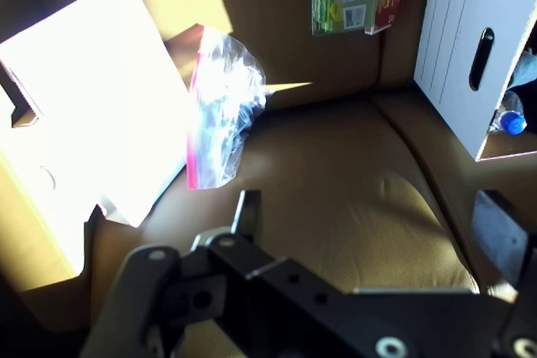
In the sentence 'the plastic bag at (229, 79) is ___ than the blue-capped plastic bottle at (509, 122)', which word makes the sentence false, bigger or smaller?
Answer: smaller
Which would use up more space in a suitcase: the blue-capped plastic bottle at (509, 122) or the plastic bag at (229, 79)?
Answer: the plastic bag
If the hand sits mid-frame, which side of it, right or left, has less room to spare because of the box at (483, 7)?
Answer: right
